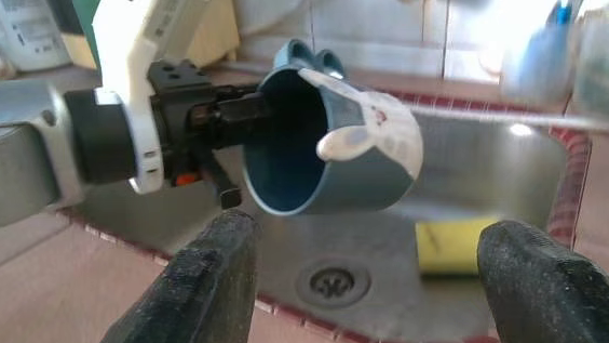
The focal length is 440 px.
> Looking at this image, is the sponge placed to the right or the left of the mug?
right
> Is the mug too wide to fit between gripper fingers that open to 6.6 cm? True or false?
true
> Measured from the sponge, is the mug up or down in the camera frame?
up
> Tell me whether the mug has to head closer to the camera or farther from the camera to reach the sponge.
farther
